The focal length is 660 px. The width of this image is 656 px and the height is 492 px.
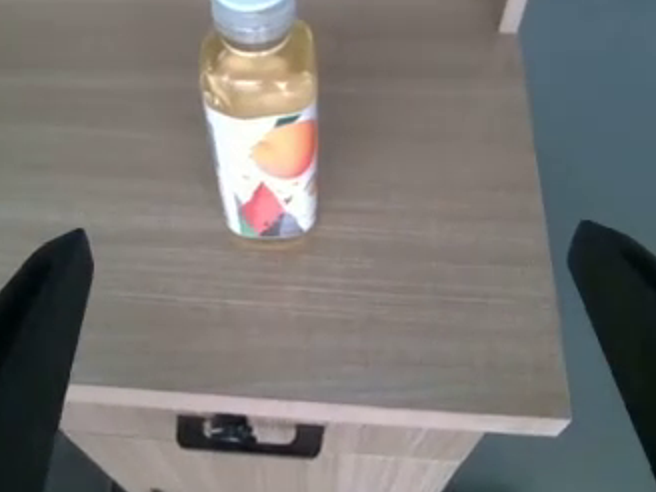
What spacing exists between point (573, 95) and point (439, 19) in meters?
1.04

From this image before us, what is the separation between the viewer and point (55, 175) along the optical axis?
47.6 cm

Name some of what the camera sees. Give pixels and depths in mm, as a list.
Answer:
- drawer latch (229, 433): 433 mm

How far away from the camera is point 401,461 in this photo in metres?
0.52

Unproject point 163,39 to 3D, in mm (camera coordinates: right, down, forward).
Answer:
(-143, -178, 564)

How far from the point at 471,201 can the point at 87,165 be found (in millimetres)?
283

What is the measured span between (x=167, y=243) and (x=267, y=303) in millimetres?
85

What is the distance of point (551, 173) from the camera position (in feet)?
4.58

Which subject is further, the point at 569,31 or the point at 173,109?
the point at 569,31

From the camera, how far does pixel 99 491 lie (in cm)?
100.3

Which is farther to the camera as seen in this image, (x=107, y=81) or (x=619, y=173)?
(x=619, y=173)

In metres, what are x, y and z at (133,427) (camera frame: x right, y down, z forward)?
(-0.152, 0.141, 0.492)

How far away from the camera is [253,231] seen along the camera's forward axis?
42.7 centimetres

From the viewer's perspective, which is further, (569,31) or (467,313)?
(569,31)

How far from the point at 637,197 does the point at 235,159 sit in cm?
119.8

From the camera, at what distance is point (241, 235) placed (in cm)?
45.0

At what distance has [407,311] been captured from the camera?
0.42m

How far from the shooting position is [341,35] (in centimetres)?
57.1
